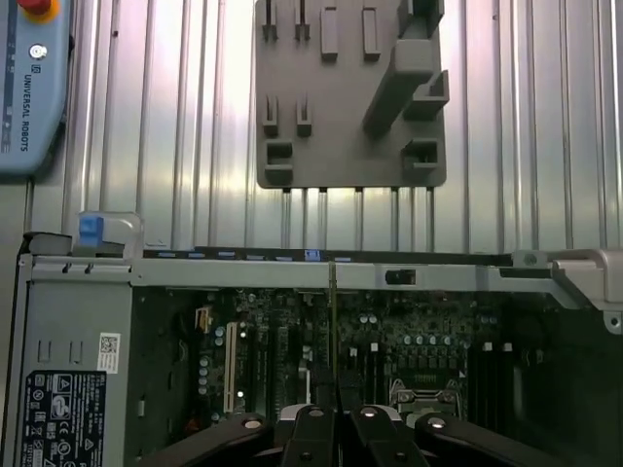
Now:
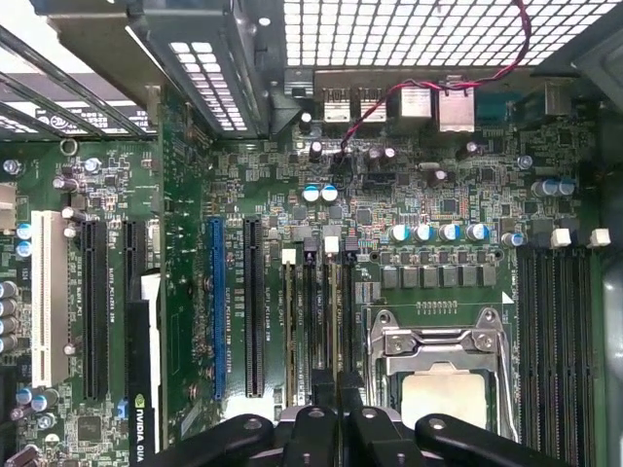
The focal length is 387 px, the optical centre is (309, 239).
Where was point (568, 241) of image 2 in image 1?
[490, 349]
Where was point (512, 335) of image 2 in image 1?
[464, 394]
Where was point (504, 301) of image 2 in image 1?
[460, 376]
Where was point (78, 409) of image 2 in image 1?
hidden
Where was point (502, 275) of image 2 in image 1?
[460, 362]
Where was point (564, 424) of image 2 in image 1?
hidden
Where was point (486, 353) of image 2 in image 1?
[449, 403]
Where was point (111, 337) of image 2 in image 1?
[258, 387]
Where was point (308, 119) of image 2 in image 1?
hidden
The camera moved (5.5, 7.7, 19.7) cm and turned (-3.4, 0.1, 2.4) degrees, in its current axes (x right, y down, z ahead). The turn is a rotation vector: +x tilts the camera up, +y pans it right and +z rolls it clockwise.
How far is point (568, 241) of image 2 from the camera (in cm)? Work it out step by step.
In image 1: (490, 349)
Lens distortion: small
Without the rotation = (490, 349) rotated by (3.4, -0.1, -2.4) degrees = (490, 317)
Shift in x = 490 - 568 = -78 px
Pixels from centre = 490 - 309 = 181 px
Depth = (focal length * move right - pixels from centre * move ahead) / shift = (387 * 5.5 - 181 * 19.7) / (-78) = (2128.5 - 3565.7) / (-78) = -1437.2 / (-78) = 18.4 cm
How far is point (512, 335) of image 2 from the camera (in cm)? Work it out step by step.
In image 1: (464, 394)
Lens distortion: small
Without the rotation = (464, 394) rotated by (3.4, -0.1, -2.4) degrees = (466, 361)
Shift in x = 466 - 512 = -46 px
Pixels from centre = 466 - 309 = 157 px
Depth = (focal length * move right - pixels from centre * move ahead) / shift = (387 * 5.5 - 157 * 19.7) / (-46) = (2128.5 - 3092.9) / (-46) = -964.4 / (-46) = 21.0 cm
